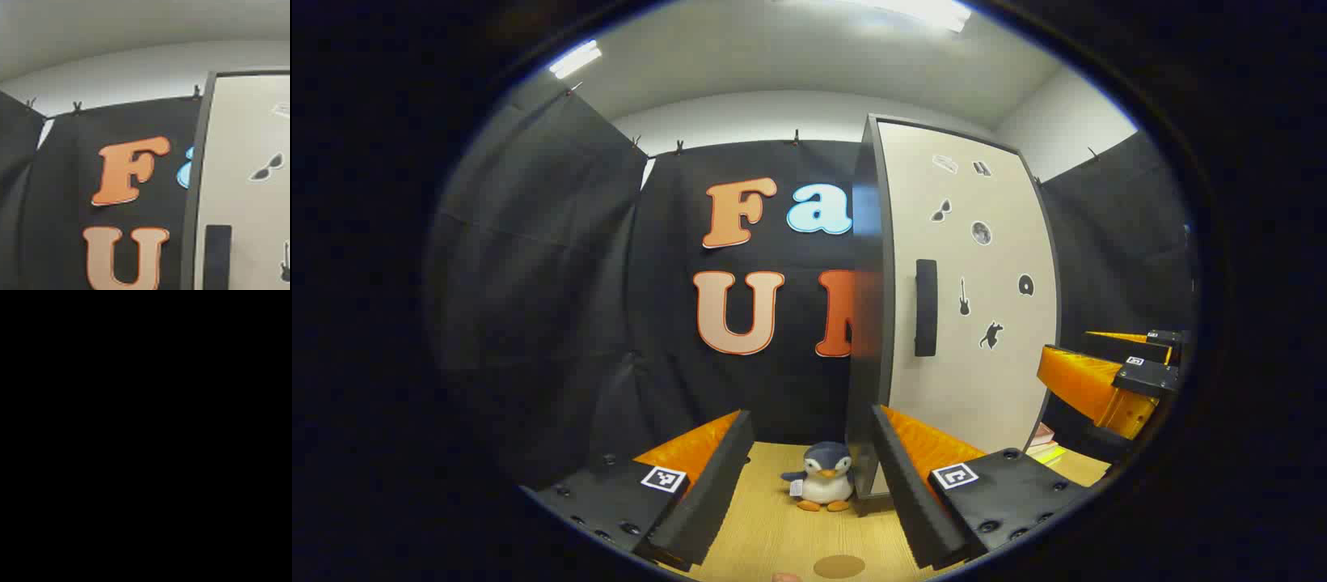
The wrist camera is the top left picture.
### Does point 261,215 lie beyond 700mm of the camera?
No.

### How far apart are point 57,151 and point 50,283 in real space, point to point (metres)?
Approx. 0.576m.

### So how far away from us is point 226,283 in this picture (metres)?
Approx. 0.304m.

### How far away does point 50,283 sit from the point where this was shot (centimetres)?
Approx. 95.7cm.

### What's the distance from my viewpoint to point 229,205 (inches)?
Approx. 14.8in.

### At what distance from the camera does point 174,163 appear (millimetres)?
Approx. 1065mm.

